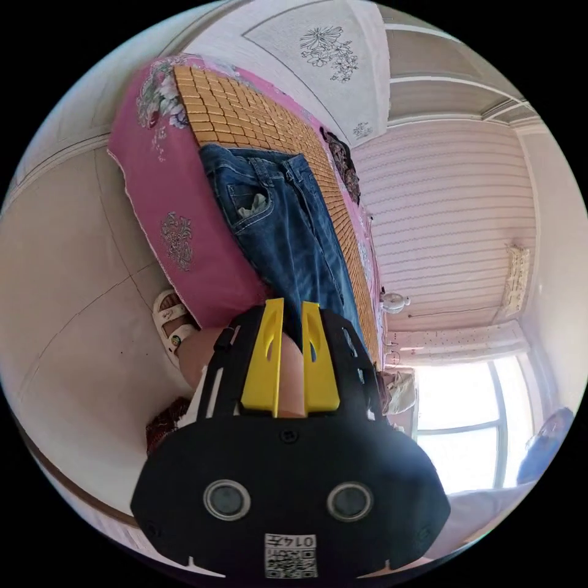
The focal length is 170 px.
how far between the spot at pixel (358, 223) and the spot at pixel (423, 258)
Use feet. Round it. Tell me briefly.
Answer: About 5 feet, straight-line.
Quick one: depth of the spot at pixel (397, 260)? Use feet. Round it. Tell me briefly.
Answer: Depth: 8 feet.
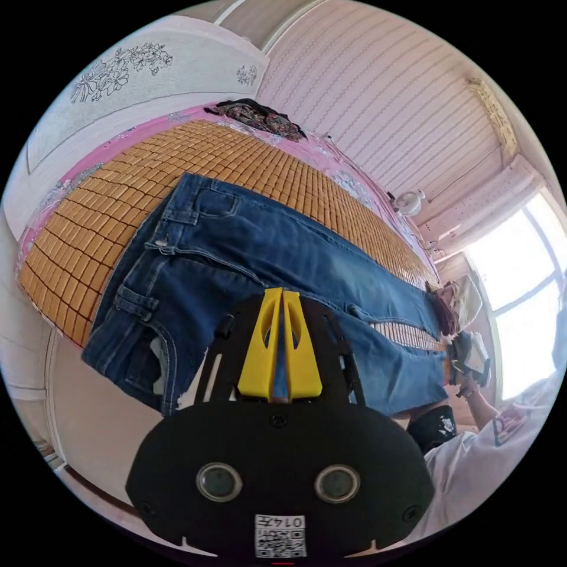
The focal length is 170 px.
how far between the spot at pixel (429, 281) and the spot at pixel (276, 146)
Use feet. Round it. Tell me briefly.
Answer: About 5 feet, straight-line.
Quick one: depth of the spot at pixel (370, 149)? Use feet. Round it. Tell me briefly.
Answer: Depth: 5 feet.
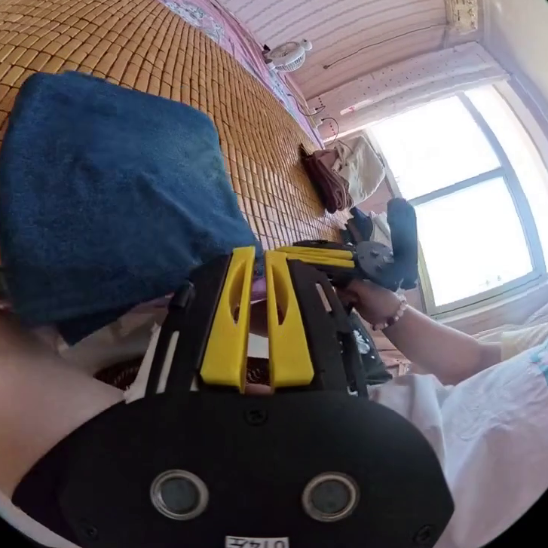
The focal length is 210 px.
how far between the spot at pixel (449, 284) and the spot at pixel (322, 87)
Use feet. Round it. Tell me briefly.
Answer: About 9 feet, straight-line.
Quick one: depth of the spot at pixel (307, 160)? Use feet. Round it. Tell me briefly.
Answer: Depth: 3 feet.
